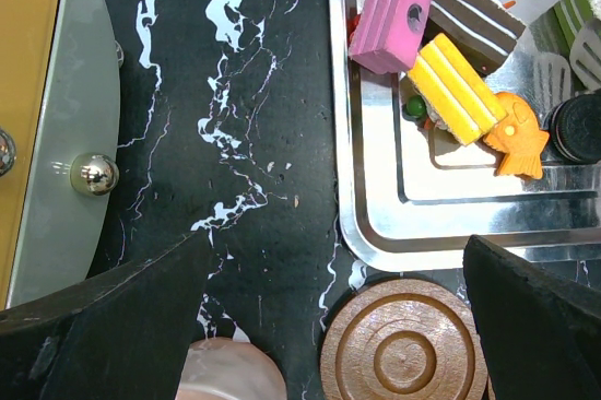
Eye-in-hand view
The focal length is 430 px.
Should someone behind the camera, looking the same way, grab the yellow sweet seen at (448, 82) with their right or left hand if they want to reach across their body?

left

Dragging the yellow sweet to the right in the image: toward the centre or away from the centre?

away from the centre

